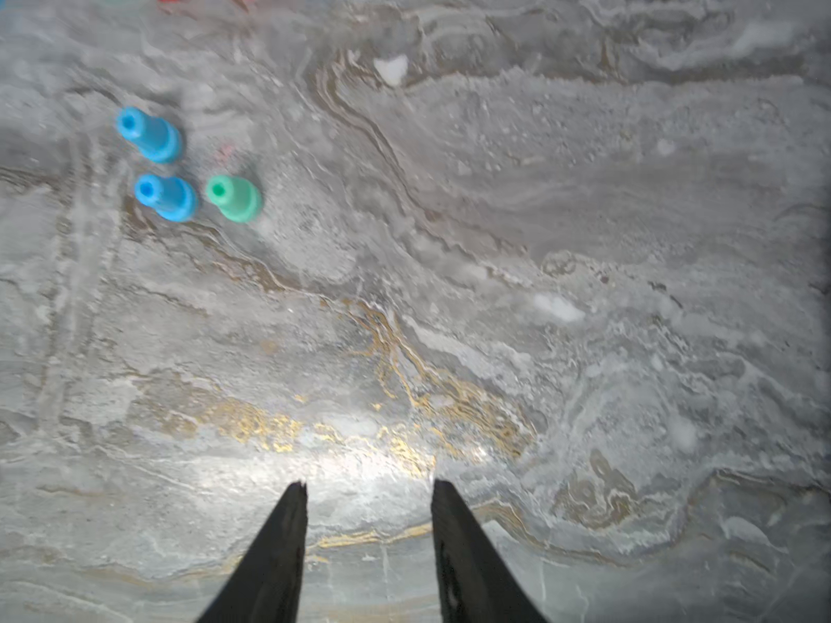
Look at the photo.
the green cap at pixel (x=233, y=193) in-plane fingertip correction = 8 cm left / 5 cm up
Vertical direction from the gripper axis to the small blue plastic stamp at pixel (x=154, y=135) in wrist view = up
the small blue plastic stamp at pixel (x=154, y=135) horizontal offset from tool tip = 13 cm left
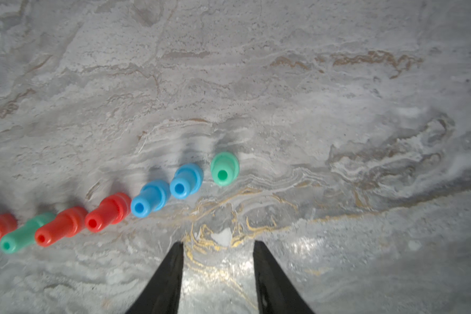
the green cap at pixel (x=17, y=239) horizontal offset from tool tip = 19 cm left
